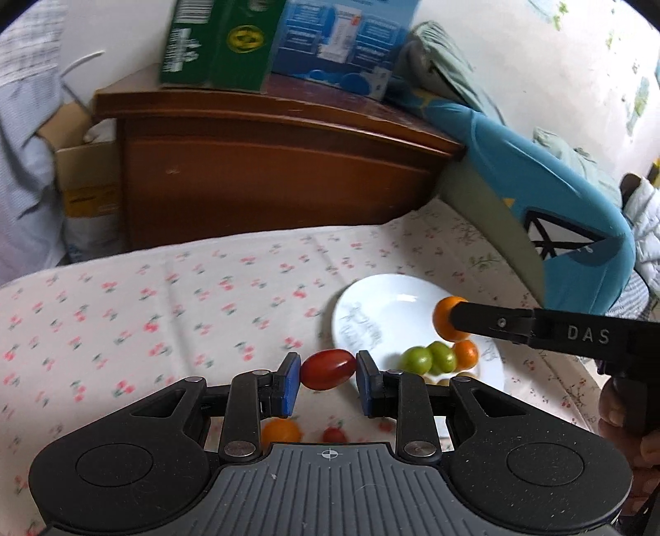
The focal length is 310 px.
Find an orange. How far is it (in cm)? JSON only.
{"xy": [444, 316], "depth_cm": 19.3}
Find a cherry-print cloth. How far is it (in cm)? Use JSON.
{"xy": [165, 313], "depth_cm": 25.3}
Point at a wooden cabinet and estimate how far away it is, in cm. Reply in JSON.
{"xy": [268, 173], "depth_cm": 35.9}
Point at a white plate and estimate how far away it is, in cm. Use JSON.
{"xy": [371, 313], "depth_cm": 32.7}
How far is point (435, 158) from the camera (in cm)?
42.6
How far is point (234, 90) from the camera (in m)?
0.260
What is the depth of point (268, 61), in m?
0.247
